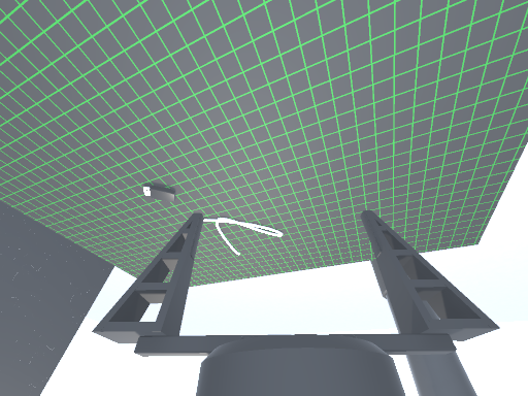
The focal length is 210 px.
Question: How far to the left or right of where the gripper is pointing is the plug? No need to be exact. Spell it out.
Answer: left by fifteen centimetres

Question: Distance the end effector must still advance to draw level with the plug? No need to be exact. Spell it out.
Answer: twelve centimetres

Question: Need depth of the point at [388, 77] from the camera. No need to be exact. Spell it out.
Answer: nineteen centimetres

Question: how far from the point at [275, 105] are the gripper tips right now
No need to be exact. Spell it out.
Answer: twelve centimetres

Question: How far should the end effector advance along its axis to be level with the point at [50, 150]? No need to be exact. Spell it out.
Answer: thirteen centimetres

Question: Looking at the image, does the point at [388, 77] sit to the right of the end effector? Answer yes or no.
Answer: yes

